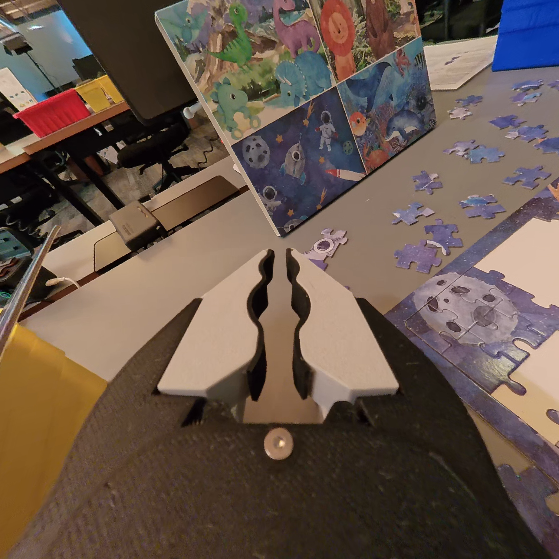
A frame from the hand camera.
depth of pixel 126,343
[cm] 26.0 cm
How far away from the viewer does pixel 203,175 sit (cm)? 49.5 cm
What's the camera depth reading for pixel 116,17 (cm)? 21.2 cm
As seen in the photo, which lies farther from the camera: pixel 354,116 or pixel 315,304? pixel 354,116
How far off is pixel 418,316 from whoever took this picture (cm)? 18.8 cm
